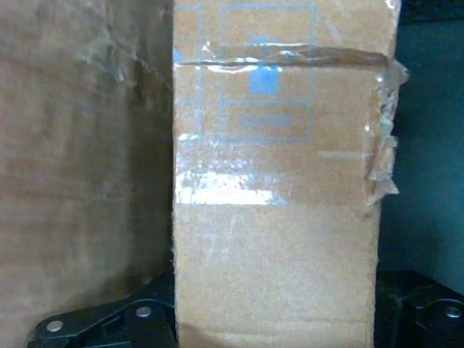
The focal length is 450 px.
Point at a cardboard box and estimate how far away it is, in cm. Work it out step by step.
Pixel: (287, 73)
Opposite edges: (174, 219), (378, 219)
Span in the image = 378 - 174 = 204 px
True span ≈ 5.2 cm
Distance from the camera = focal length * true span / span in the image = 450 * 5.2 / 204 = 11.5 cm
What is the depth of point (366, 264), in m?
0.113
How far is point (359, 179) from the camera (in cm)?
11.1
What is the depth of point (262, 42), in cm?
10.8
